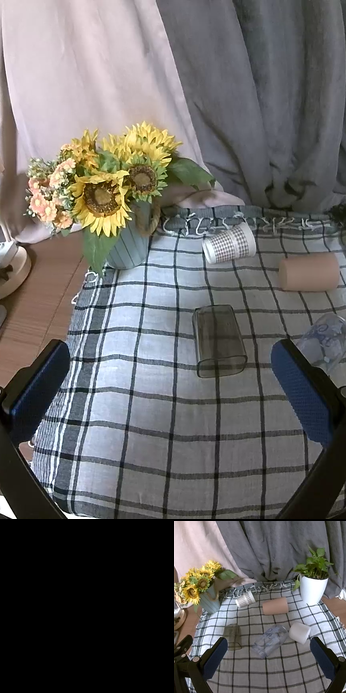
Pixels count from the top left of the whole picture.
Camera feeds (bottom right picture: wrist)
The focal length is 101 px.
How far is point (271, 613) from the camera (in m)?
0.45
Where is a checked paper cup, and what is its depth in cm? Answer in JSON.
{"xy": [245, 599], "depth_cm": 49.0}
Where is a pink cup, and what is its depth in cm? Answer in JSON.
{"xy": [275, 605], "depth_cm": 42.6}
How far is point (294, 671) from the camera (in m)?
0.27
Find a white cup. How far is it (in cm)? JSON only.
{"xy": [299, 633], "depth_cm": 31.6}
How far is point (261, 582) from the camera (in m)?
0.60
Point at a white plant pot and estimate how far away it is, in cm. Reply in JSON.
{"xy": [313, 589], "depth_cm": 40.8}
